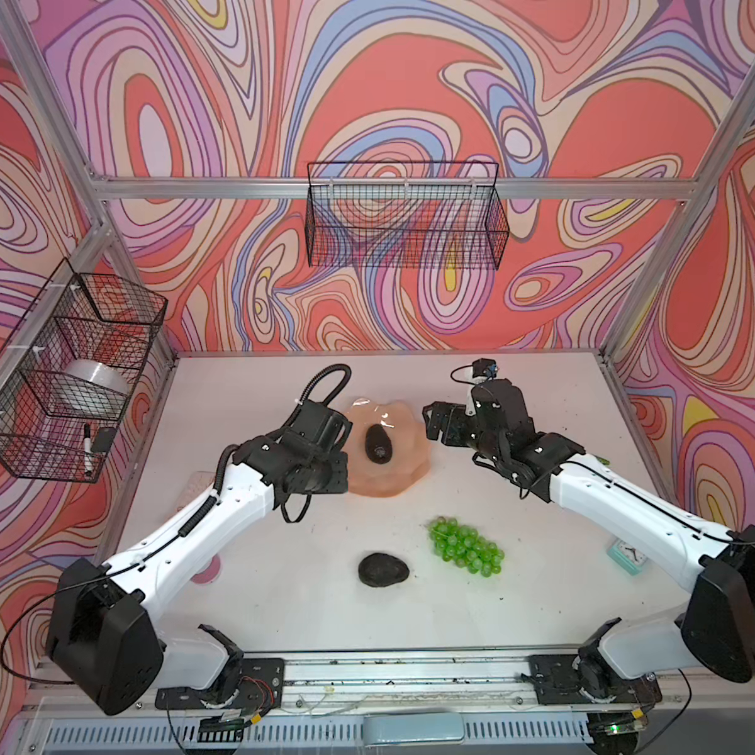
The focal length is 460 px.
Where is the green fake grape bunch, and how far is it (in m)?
(462, 546), 0.852 m
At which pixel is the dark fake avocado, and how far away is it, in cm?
(377, 569), 82.1 cm
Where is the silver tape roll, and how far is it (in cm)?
(96, 372), 75.4 cm
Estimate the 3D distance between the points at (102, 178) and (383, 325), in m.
0.685
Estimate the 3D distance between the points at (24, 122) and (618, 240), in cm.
116.8
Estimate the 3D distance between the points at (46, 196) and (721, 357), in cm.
126.8
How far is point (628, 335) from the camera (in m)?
1.211
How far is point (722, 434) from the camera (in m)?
0.873
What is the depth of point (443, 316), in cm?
120.2
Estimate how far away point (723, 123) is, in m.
0.851
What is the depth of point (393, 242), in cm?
104.0
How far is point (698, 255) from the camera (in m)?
0.969
